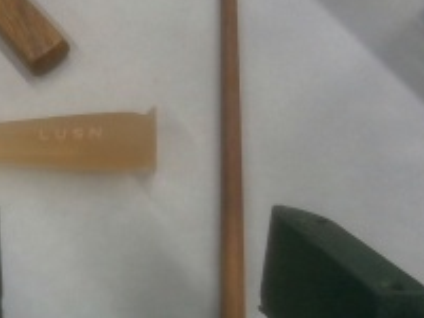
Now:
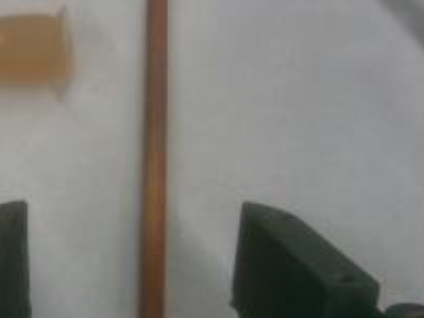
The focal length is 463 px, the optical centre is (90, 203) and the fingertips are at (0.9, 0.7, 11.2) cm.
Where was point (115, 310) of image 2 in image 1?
out of view
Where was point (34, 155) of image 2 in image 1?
[118, 236]
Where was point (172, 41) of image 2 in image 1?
[245, 137]
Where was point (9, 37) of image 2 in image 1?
[105, 131]
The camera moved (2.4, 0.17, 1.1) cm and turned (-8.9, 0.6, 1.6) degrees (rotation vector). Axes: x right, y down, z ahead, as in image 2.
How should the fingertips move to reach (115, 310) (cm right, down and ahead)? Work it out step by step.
Same point in image 1: out of view, so can't triangulate
Depth by eye ≈ 13.2 cm
Right of the camera = (x − centre x) × depth / focal length = (115 − 90) × 13.2 / 463 = 0.7 cm
Down from the camera = (y − centre y) × depth / focal length = (310 − 203) × 13.2 / 463 = 3.1 cm
From the fingertips = (right, down, depth) − fingertips = (0.7, 3.1, 13.2) − (0.9, 0.7, 11.2) = (-0.2, 2.4, 2.0) cm
Would the fingertips close on that exact spot? no
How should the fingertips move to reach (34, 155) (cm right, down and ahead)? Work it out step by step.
Same point in image 1: (118, 236)
Lens distortion: small
Corrected for the turn = (118, 236) rotated by (8.9, -0.6, -1.6) degrees = (113, 163)
Disparity in x = 113 − 34 = 79 px
Pixels from centre = 113 − 90 = 23 px
Depth = (focal length × move right − pixels from centre × move ahead) / disparity = (463 × 2.4 − 23 × 1.1) / 79 = (1111.2 − 25.3) / 79 = 1085.9 / 79 = 13.7 cm
Right of the camera = (x − centre x) × depth / focal length = (34 − 90) × 13.7 / 463 = -1.7 cm
Down from the camera = (y − centre y) × depth / focal length = (155 − 203) × 13.7 / 463 = -1.4 cm
From the fingertips = (right, down, depth) − fingertips = (-1.7, -1.4, 13.7) − (0.9, 0.7, 11.2) = (-2.6, -2.1, 2.5) cm
Would the fingertips close on that exact spot? no
